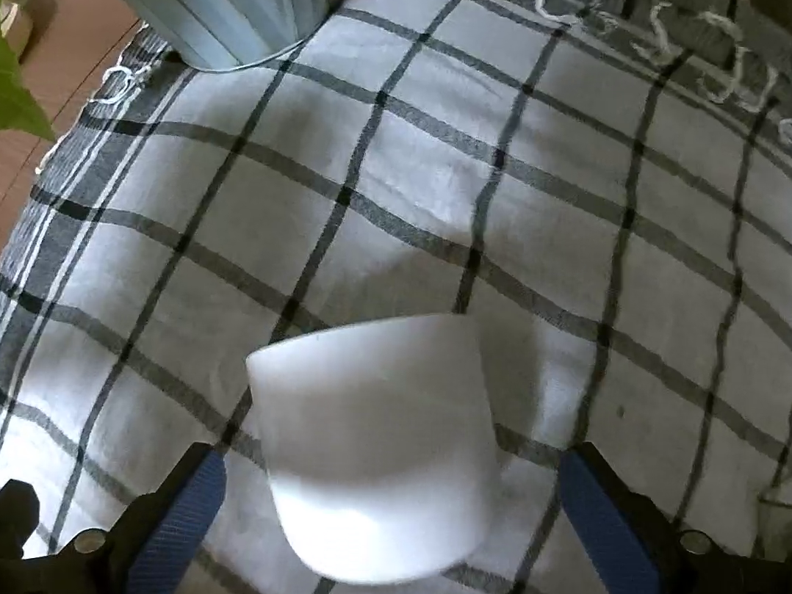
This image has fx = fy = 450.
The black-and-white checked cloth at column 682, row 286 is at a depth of 0.164 m.
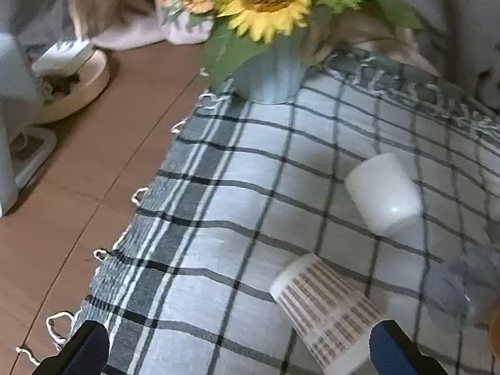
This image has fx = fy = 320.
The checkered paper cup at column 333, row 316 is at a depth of 0.214 m.
